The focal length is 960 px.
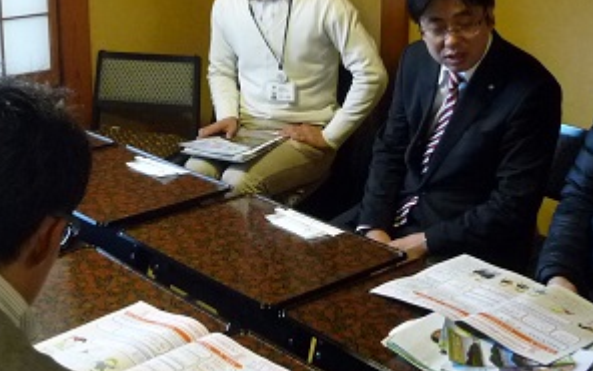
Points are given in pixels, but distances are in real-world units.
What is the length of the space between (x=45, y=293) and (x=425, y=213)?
113 cm

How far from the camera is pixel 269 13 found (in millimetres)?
3439

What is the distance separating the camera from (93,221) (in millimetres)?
2155

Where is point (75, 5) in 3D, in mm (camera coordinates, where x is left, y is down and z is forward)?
(975, -795, 4119)

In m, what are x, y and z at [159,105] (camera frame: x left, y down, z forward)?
(0.54, -0.31, 3.72)

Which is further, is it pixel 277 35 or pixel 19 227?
pixel 277 35

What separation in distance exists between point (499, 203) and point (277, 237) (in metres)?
0.63

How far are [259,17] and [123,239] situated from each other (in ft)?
5.13

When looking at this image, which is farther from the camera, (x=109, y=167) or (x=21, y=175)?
(x=109, y=167)

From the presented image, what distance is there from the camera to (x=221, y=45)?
3610 millimetres

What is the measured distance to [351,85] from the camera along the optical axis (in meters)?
3.38

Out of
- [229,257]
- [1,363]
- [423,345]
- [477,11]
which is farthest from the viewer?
[477,11]

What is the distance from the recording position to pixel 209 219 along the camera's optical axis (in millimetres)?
2213

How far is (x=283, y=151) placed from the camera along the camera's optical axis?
10.8 feet

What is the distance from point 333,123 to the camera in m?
3.34

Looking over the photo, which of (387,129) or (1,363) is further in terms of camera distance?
(387,129)

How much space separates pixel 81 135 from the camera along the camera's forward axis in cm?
103

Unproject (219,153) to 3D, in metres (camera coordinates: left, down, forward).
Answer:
(0.25, -0.10, 3.05)

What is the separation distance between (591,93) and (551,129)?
102 cm

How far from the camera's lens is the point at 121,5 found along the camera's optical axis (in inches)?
169

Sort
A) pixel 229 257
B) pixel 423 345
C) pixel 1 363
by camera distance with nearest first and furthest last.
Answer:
pixel 1 363 → pixel 423 345 → pixel 229 257

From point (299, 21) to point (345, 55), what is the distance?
0.66 feet

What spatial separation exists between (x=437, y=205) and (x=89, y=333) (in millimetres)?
1190
